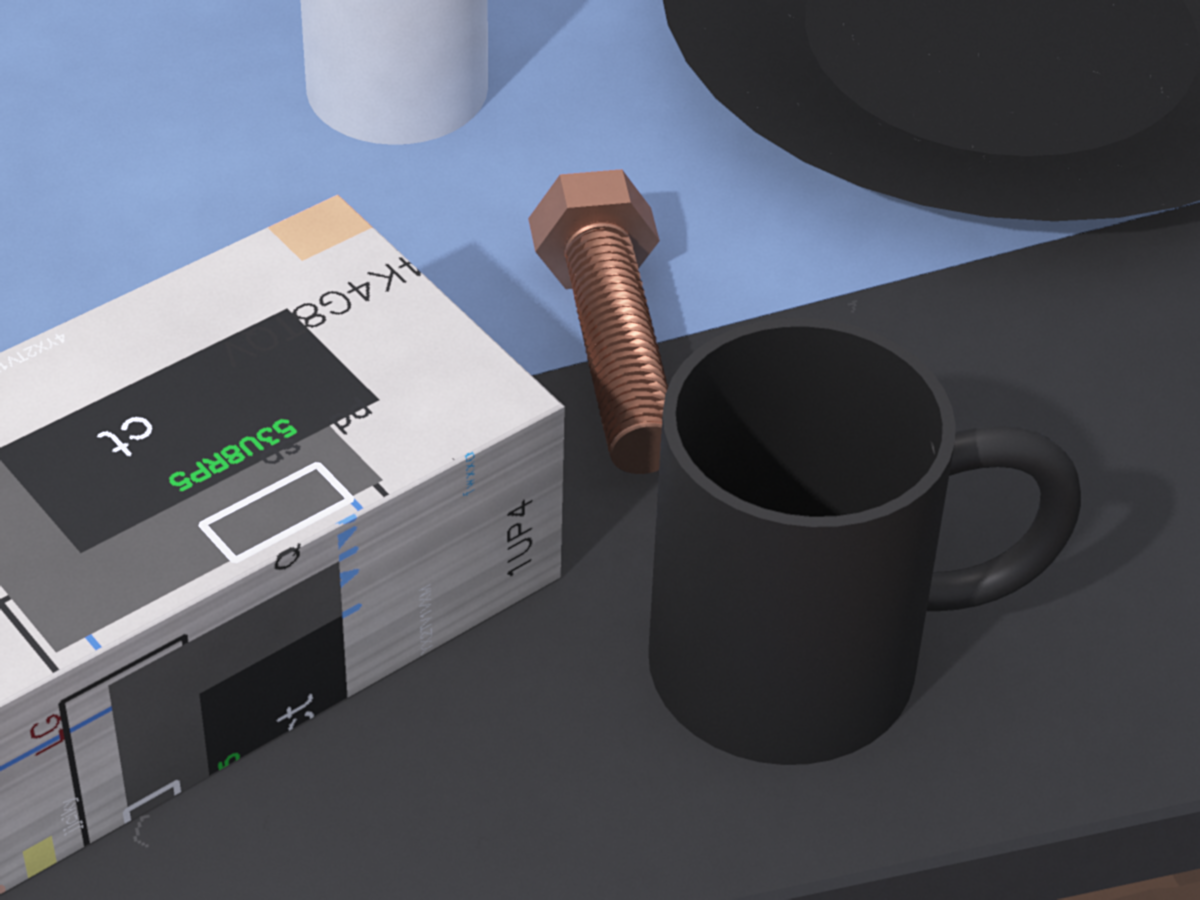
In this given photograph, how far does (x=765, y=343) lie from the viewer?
0.676 m

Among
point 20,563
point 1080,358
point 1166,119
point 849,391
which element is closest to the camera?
point 20,563

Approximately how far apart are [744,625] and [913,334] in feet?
0.556

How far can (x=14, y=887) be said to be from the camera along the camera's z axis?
66.0 cm

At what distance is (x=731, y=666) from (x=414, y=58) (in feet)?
0.809

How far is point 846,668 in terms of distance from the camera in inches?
26.28

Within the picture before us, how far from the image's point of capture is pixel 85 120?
0.855 m

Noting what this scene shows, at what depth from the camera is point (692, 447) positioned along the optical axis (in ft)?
2.247

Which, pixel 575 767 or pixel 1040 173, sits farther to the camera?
pixel 1040 173

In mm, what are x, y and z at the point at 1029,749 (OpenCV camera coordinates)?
(107, 75, 697)

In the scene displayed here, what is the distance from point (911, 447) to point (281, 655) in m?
0.160

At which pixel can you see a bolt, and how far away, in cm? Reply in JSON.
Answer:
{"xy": [610, 302], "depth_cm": 76.9}

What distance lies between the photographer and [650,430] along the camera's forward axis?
738 mm

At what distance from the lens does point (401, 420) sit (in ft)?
2.229

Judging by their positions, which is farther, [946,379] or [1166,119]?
[1166,119]

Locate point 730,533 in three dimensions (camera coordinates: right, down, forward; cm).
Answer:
(3.0, 1.9, 63.8)

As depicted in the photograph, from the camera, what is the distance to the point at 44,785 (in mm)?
643

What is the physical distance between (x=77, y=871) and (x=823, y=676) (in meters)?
0.183
